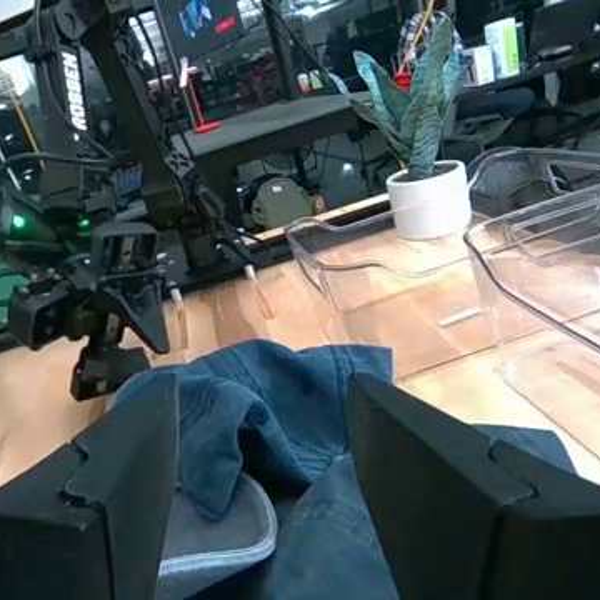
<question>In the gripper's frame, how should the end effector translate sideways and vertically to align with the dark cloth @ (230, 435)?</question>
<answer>0.6 centimeters to the left, then 11.1 centimeters down</answer>
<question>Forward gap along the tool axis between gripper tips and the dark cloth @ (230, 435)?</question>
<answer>14.6 centimeters</answer>
